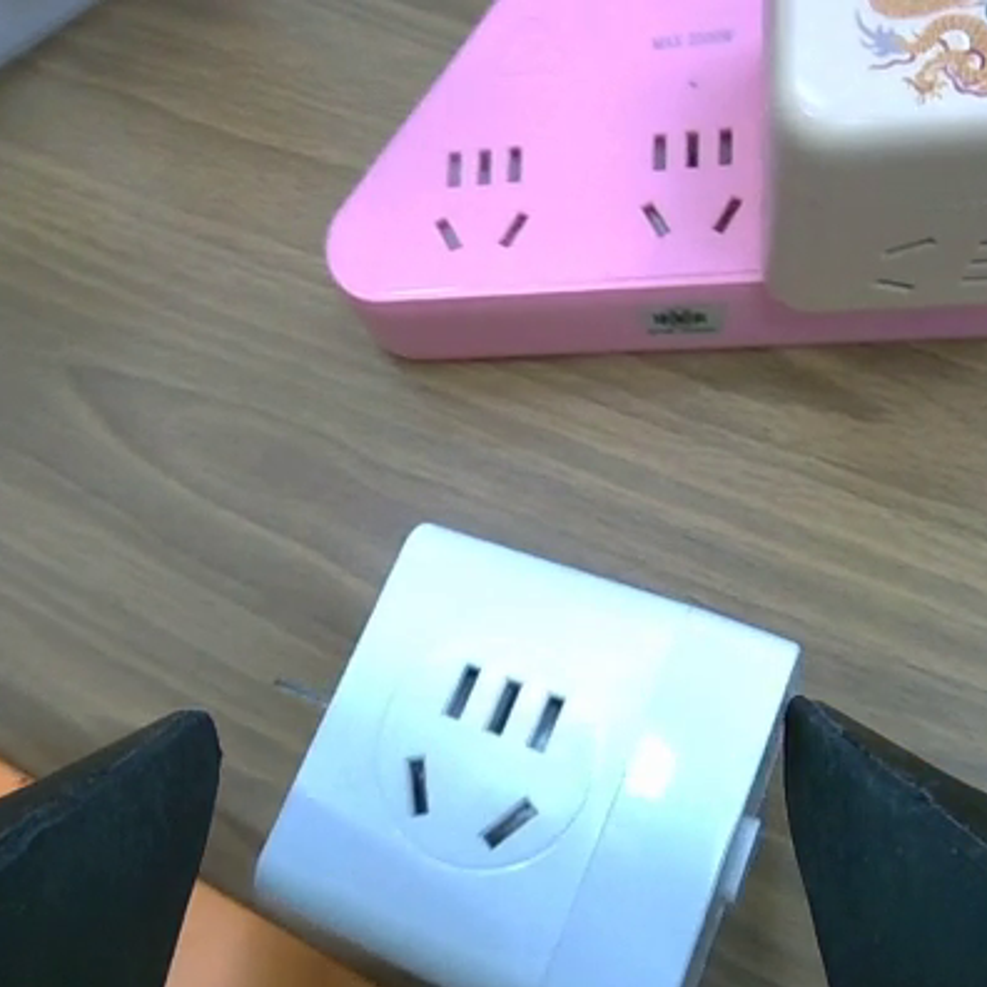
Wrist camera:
Going straight to the adapter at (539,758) from the white plastic cube plug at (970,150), does the wrist move toward the image's left or right side? -> Left.
Nudge the adapter a little leftward in the picture: are the white plastic cube plug and the adapter then closer together or further apart? -> Further apart.
